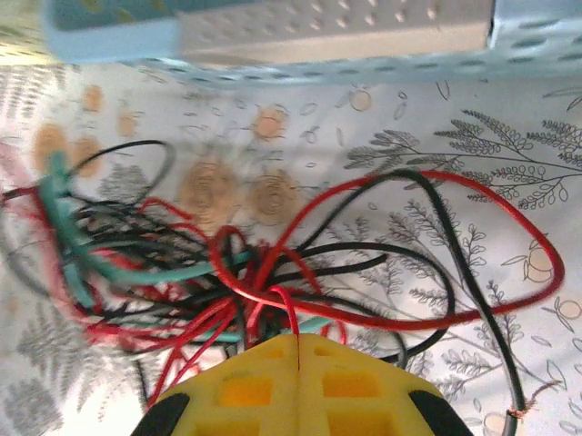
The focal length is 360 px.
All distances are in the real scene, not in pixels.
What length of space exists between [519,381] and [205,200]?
169 mm

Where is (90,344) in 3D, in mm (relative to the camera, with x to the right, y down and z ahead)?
(-141, 88, 245)

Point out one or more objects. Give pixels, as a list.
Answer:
- cables (227, 282)

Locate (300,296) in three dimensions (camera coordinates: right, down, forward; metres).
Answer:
(0.003, 0.037, 0.166)

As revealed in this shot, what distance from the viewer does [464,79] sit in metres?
0.143

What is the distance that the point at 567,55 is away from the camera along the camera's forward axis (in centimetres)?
10.9

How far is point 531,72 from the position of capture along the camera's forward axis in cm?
12.7

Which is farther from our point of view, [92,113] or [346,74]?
[92,113]

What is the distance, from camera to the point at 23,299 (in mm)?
277

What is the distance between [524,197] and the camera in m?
0.137

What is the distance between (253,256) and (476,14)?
0.130 m

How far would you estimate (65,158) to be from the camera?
0.250m

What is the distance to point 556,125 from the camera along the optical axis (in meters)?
0.132

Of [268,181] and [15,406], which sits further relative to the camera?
[15,406]

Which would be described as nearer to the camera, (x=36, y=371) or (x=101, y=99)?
(x=101, y=99)

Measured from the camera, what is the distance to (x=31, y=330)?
0.897 feet

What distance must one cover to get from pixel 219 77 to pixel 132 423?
222 millimetres

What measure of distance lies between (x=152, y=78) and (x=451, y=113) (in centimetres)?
17.1
